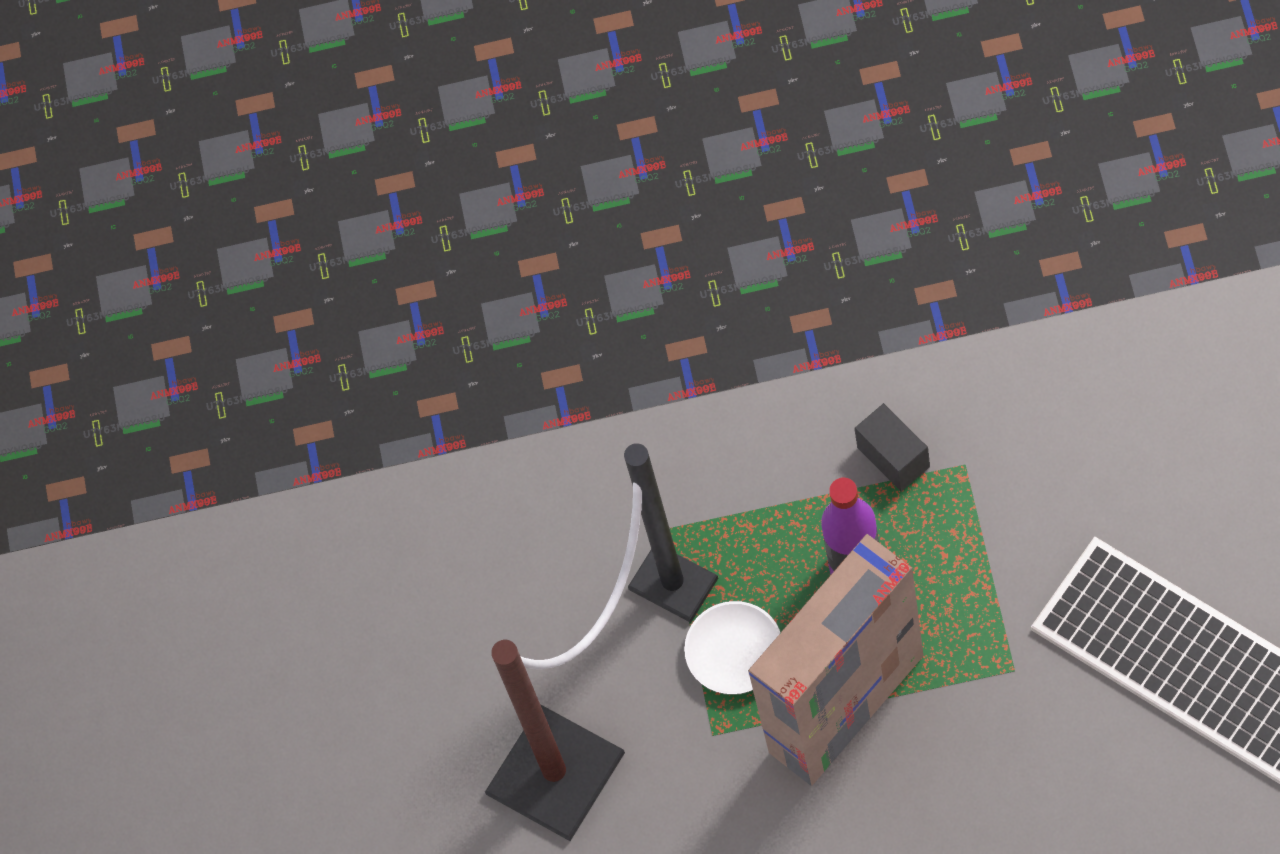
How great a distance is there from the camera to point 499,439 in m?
5.432

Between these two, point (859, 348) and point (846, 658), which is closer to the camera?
point (846, 658)

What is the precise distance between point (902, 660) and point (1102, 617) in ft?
0.766

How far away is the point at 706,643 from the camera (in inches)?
173.16

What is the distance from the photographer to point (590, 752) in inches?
171.36

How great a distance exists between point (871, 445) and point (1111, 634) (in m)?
0.344

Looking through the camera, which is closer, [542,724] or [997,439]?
[542,724]

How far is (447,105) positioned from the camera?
18.527 ft

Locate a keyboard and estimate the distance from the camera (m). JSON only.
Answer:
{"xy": [1170, 652], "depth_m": 4.322}

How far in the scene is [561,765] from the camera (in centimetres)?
431.7

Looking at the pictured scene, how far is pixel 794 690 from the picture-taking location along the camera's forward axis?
4075 millimetres

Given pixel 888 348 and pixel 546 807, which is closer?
pixel 546 807

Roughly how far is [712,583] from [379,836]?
0.471 m

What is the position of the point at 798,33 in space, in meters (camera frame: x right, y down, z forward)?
(0.229, -0.569, 5.630)

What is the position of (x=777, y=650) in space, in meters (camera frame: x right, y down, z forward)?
(0.144, 0.235, 4.094)

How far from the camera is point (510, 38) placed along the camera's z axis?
5.679 metres

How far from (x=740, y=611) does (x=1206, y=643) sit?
522 mm

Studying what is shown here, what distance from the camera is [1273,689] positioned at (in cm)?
429.6
